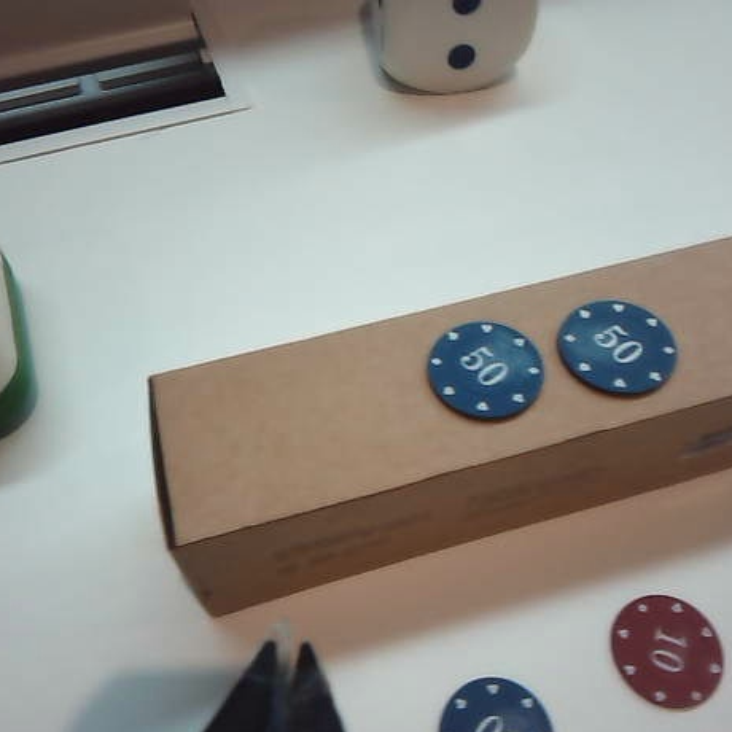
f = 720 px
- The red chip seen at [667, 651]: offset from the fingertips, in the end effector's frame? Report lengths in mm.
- Right: 119 mm, down: 128 mm and forward: 115 mm.
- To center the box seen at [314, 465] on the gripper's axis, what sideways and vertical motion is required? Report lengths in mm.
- Left: 4 mm and down: 52 mm.
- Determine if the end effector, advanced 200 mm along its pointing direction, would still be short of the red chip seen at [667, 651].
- No.
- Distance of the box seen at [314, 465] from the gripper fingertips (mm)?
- 131 mm.
